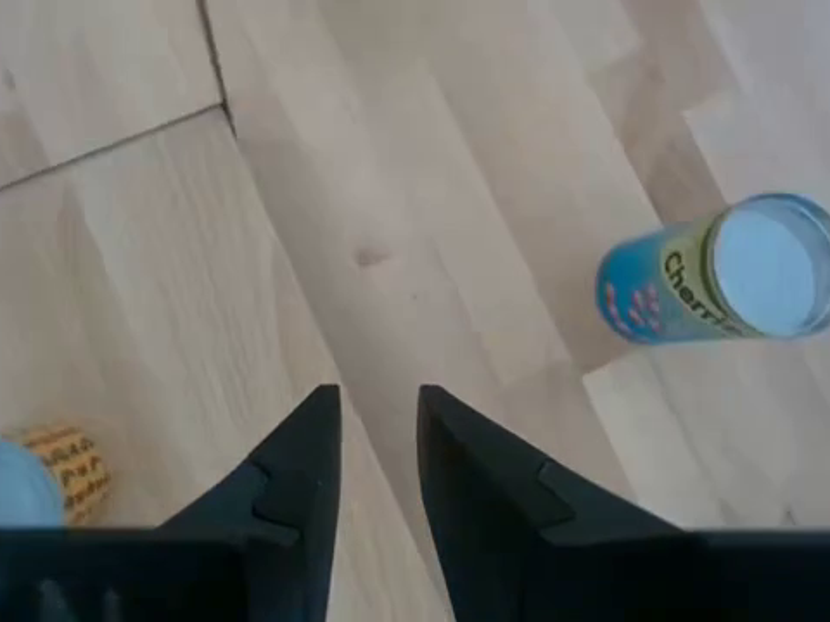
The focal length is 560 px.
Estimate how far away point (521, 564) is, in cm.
6.6
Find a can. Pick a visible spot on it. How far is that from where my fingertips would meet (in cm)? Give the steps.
Where the fingertips would meet: at (388, 402), depth ≈ 10.9 cm
Can: at (739, 275), depth ≈ 25.2 cm
Ahead = object depth - fingertip depth = 25.2 - 10.9 = 14.3 cm
Right of the fingertips ≈ 17.5 cm
Down from the fingertips ≈ -3.3 cm
Distance = √(ahead² + right² + down²) = √(14.3² + 17.5² + (-3.3)²) = 22.8 cm
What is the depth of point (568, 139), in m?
0.35
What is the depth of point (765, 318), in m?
0.25
